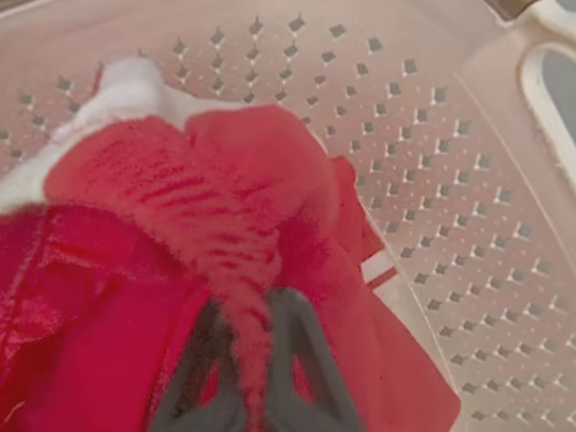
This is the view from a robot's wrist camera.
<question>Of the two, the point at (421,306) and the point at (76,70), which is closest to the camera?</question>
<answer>The point at (76,70)</answer>
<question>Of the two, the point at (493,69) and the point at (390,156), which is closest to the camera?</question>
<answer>The point at (493,69)</answer>
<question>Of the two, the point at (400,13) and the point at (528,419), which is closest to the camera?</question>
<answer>The point at (400,13)</answer>
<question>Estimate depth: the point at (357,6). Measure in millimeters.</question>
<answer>231 mm</answer>
